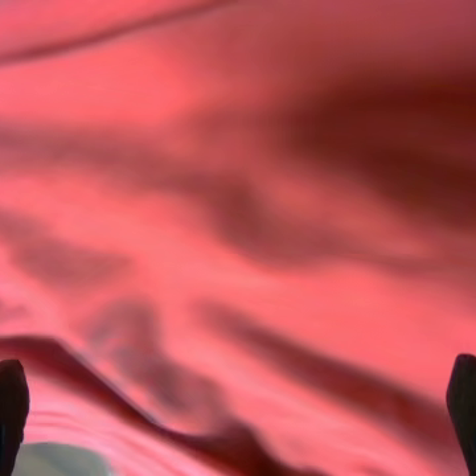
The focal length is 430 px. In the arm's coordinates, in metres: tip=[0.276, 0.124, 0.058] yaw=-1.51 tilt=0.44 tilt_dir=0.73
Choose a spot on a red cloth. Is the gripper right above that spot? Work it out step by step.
Red cloth: pixel (228, 205)
Where the gripper would land: (287, 312)
Gap right in the picture ≈ -0.024 m
Gap up in the picture ≈ 0.041 m
Picture right, in the arm's axes = (cos(yaw), sin(yaw)) = (cos(-1.51), sin(-1.51)) = (0.061, -0.998)
Picture up, in the arm's axes = (-sin(yaw), cos(yaw)) = (0.998, 0.061)
Move = gap right · picture right + gap up · picture up = -0.024 · (0.061, -0.998) + 0.041 · (0.998, 0.061) = (0.039, 0.026) m
Goal = tip + move = (0.276, 0.124) + (0.039, 0.026) = (0.315, 0.150) m
Length of the move = √(0.039² + 0.026²) = 0.047 m
Lined up (within 0.02 m)? 0.047 ≥ 0.02, so no
